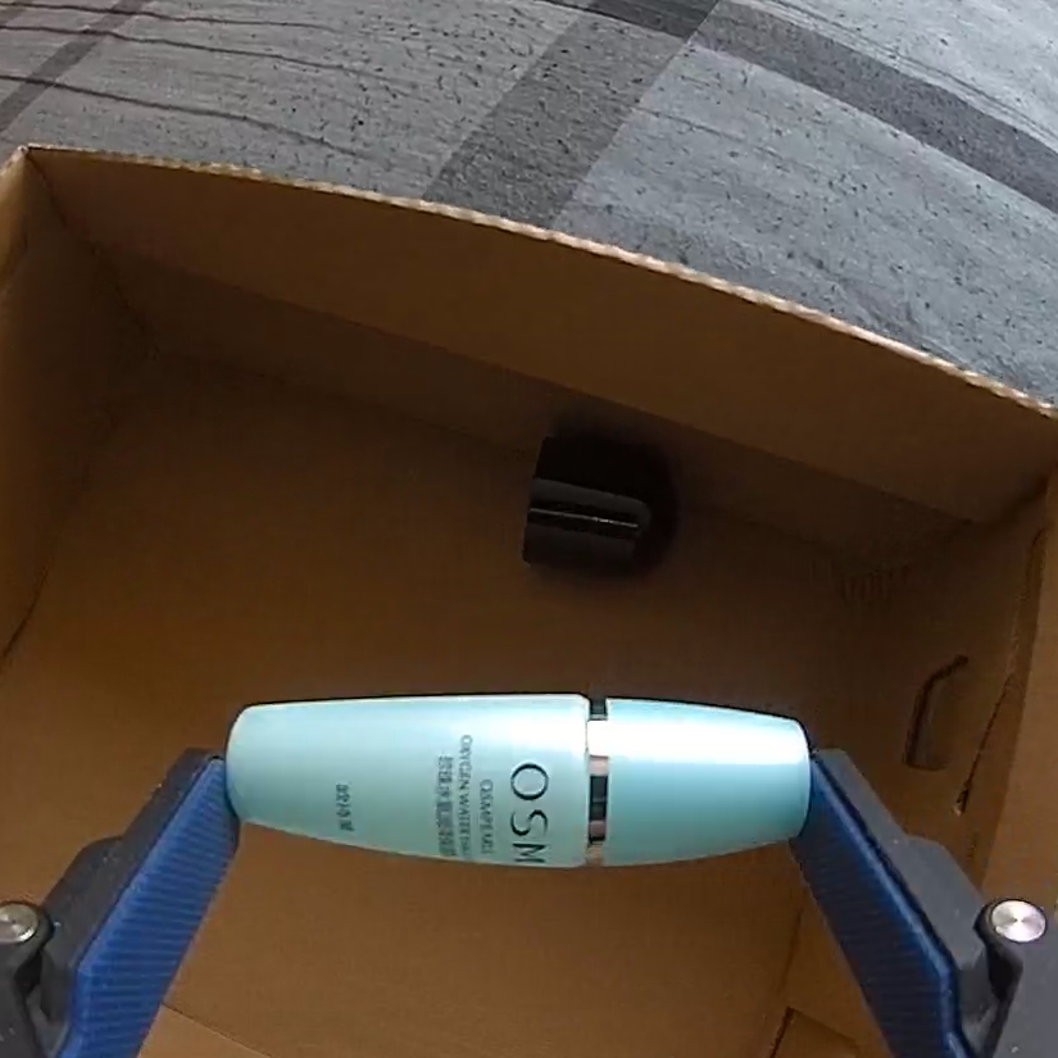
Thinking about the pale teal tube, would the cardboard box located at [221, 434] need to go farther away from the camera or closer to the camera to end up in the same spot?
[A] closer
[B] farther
A
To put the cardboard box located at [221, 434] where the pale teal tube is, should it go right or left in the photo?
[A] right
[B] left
A
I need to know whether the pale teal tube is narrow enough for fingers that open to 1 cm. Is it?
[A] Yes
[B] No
B
